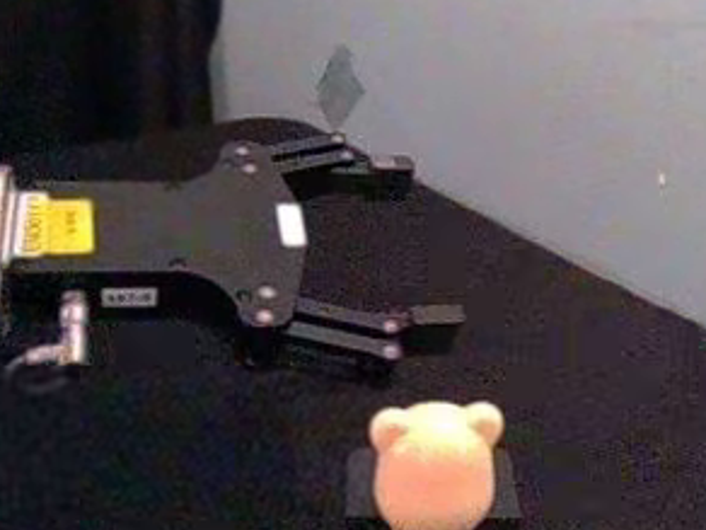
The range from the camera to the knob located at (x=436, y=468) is 14.4 centimeters.
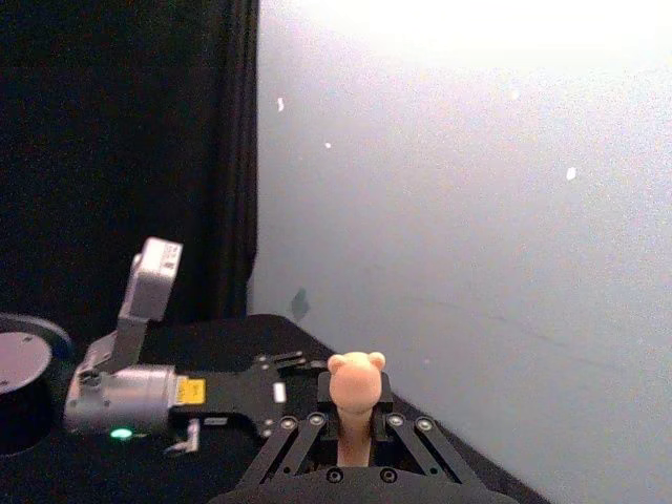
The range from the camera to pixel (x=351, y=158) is 70.7 centimeters.
